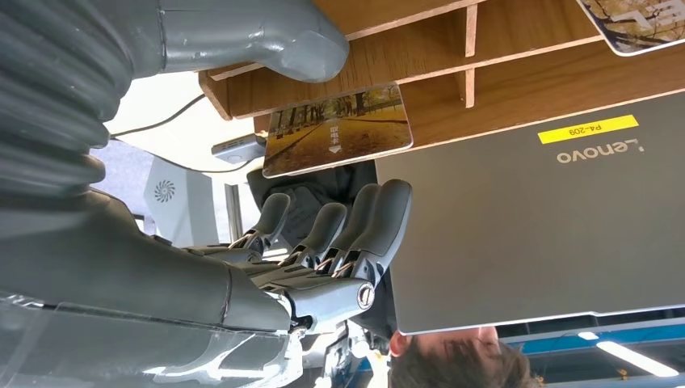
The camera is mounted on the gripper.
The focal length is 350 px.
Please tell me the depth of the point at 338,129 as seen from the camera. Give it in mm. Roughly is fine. Around 130 mm.
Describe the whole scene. The view appears upside down, with a dark robotic arm and jointed hand filling the left side. A grey Lenovo laptop with a yellow label is on the right, next to wooden shelving and flat pieces printed with autumn-like scenery. Part of a person's head with dark hair shows at the bottom edge, with ceiling lights nearby.
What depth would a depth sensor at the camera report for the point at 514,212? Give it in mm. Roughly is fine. Around 272 mm.
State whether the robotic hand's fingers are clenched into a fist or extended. The visible fingers are extended rather than clenched into a fist.
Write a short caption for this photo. An upside-down view of a dark robotic hand near a grey Lenovo laptop and a wooden shelf unit.
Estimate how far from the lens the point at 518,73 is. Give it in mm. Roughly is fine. Around 155 mm.
